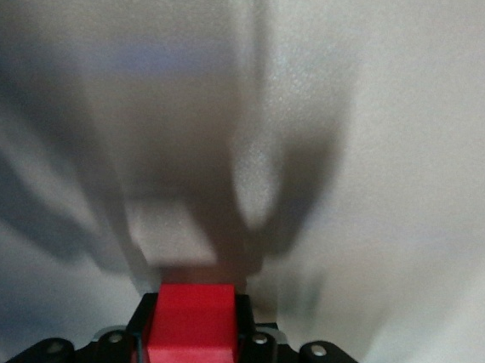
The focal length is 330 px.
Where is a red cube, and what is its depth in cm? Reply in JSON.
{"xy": [194, 338], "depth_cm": 12.6}
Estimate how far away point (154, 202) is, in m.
0.128
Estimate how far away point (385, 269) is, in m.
0.150
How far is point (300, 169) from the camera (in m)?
0.119
